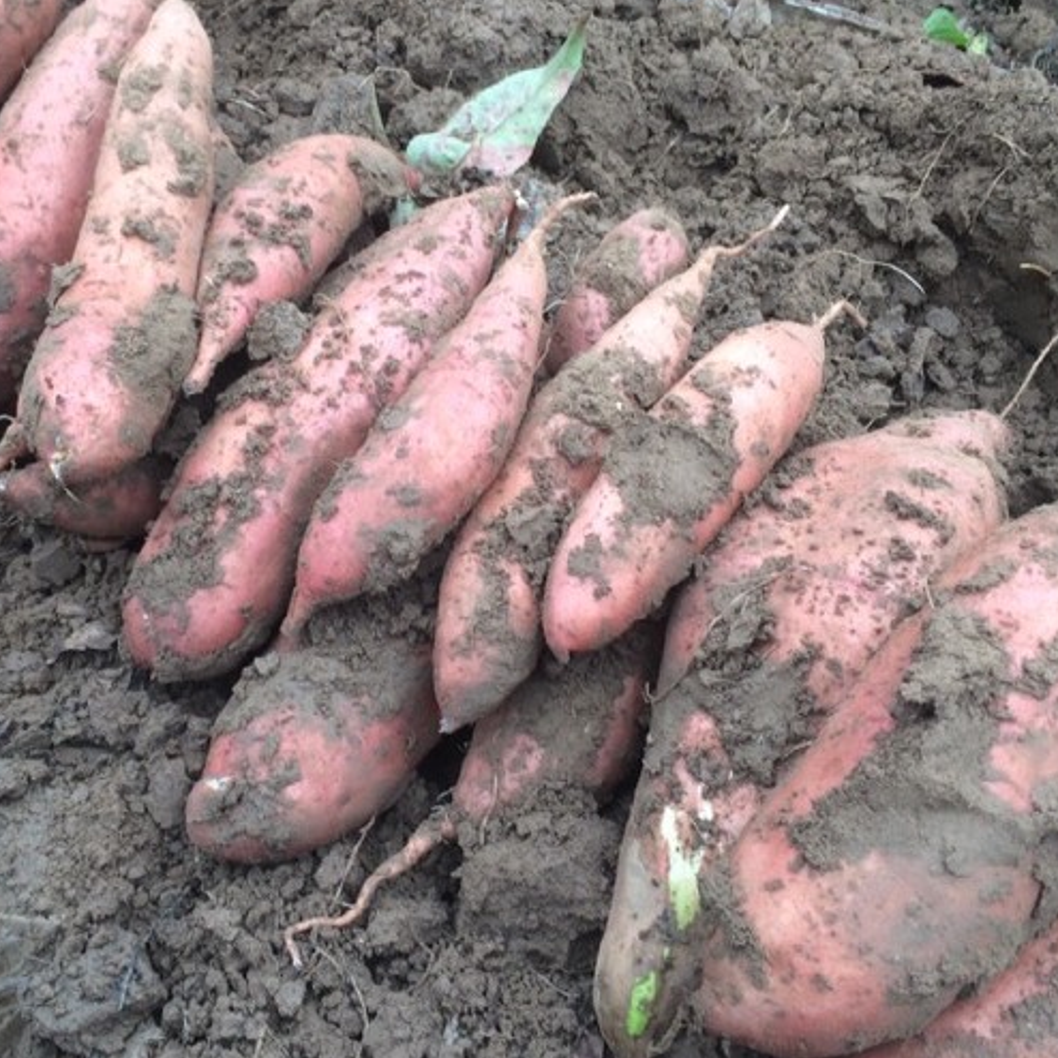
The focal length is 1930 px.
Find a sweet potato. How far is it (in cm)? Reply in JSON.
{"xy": [776, 675], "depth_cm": 60.4}
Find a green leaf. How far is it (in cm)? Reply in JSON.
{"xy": [500, 118], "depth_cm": 75.9}
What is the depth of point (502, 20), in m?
0.790
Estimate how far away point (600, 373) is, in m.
0.643
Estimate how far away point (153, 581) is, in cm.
63.4
